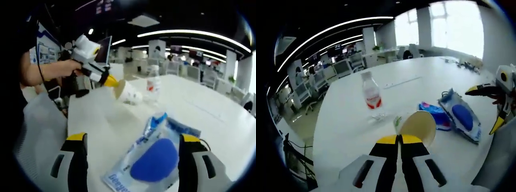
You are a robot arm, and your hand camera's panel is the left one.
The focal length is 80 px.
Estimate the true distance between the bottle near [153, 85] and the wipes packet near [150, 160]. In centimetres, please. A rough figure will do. 29
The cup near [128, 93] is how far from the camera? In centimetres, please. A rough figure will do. 24
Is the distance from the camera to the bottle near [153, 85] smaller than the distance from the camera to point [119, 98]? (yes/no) No.
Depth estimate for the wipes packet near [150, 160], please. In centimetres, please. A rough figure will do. 13
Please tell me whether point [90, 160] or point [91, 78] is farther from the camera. point [91, 78]
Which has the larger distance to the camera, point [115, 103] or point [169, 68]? point [169, 68]
